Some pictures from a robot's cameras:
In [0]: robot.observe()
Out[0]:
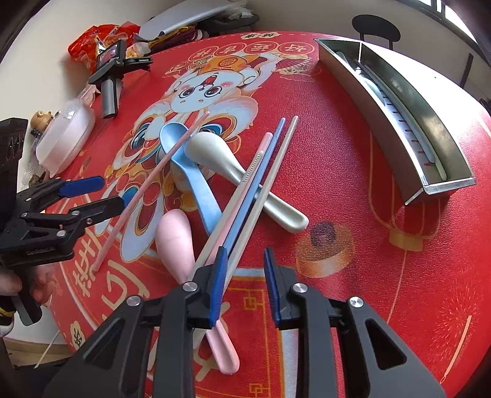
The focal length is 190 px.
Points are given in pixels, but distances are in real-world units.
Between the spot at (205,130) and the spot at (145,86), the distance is 29.5 cm.
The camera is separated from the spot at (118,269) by 16.3 cm.
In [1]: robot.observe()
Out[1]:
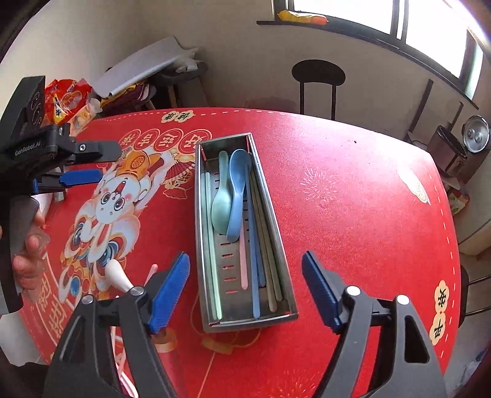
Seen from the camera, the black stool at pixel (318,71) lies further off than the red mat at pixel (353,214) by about 36.9 cm.
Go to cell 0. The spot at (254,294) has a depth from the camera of 12.8 cm.
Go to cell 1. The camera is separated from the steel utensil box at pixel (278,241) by 20.6 cm.
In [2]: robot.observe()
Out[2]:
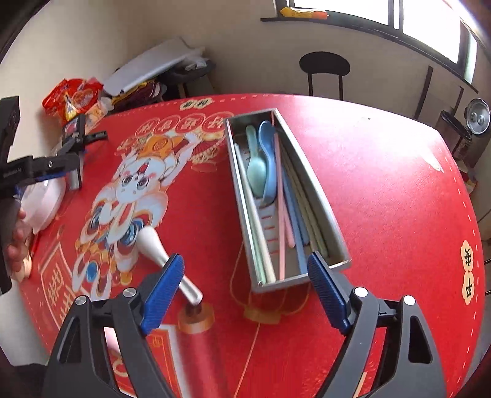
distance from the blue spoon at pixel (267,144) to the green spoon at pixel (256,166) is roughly 5.3 cm
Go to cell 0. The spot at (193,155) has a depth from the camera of 17.0 cm.
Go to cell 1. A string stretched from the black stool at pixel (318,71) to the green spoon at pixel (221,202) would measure 76.2 cm.
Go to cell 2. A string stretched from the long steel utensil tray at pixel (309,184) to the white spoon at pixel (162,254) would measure 20.6 cm.
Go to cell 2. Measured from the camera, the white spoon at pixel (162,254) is 22.3 cm away.
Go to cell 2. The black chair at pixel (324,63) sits 61.8 cm from the camera.
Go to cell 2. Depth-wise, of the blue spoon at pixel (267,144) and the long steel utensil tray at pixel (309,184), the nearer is the long steel utensil tray.
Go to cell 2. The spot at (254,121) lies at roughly 32.3 cm from the camera.
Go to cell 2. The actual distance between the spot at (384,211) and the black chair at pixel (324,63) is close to 77.5 cm.
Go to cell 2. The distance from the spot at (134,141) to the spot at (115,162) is 7.5 cm.
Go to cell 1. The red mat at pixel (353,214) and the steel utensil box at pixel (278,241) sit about 14.2 cm from each other.
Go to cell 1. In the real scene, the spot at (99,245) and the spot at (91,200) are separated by 13.1 cm, point to point.
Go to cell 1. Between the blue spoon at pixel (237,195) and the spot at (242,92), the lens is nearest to the blue spoon at pixel (237,195).
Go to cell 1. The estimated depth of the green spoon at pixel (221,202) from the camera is 26.5 cm.
